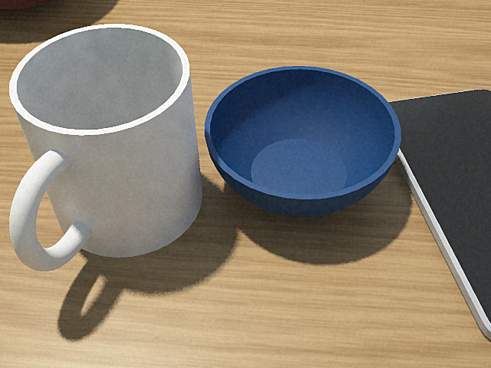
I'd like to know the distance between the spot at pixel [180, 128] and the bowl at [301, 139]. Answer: 10.2 cm
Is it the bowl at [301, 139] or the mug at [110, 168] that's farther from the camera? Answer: The bowl
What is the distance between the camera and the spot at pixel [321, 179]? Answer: 32.8 cm
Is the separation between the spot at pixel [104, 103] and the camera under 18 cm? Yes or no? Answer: No
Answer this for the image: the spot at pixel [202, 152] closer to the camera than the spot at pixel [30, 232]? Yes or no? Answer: No
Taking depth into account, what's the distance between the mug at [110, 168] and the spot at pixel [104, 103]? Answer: 7.8 cm
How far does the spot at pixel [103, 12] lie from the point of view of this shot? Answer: 44.8 cm
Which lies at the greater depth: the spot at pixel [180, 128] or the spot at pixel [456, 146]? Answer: The spot at pixel [456, 146]
